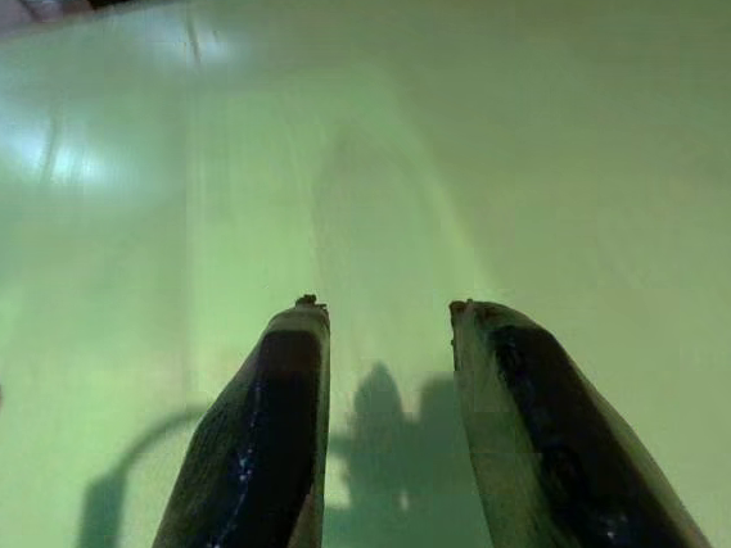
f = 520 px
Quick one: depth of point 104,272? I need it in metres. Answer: approx. 0.21 metres
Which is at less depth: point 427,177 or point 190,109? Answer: point 427,177
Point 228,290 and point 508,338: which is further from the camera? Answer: point 228,290
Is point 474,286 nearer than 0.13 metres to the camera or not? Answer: no
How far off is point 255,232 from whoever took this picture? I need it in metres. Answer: approx. 0.22 metres
